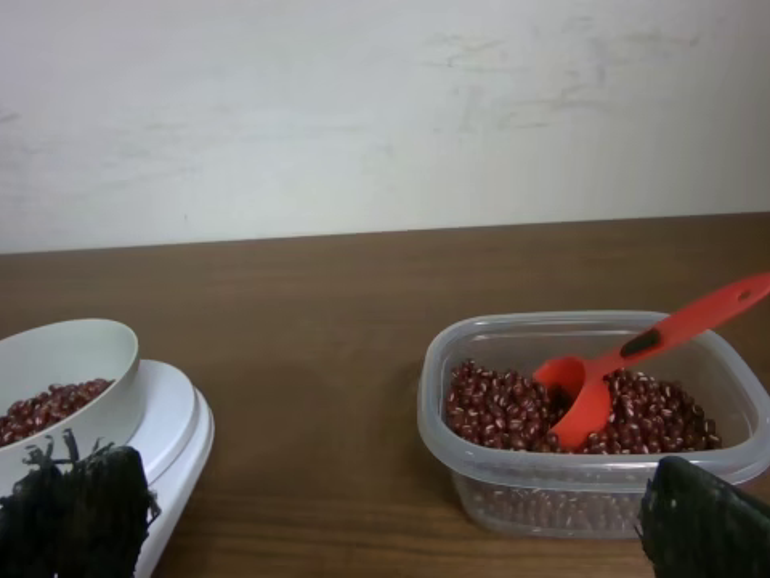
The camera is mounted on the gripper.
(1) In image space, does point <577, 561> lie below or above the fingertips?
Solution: Below
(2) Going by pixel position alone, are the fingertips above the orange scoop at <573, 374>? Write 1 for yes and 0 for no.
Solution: 0
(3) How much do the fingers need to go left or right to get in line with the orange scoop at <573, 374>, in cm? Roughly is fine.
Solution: Right by 10 cm
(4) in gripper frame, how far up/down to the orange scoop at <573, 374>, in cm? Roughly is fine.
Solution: Down by 10 cm
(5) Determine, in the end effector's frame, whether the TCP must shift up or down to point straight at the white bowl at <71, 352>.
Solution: Down
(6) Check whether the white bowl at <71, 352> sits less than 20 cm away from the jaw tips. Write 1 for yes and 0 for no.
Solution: 0
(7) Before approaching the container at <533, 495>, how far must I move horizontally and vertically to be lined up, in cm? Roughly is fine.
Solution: Right by 6 cm, down by 11 cm
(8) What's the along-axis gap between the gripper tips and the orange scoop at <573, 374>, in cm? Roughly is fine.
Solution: 18 cm
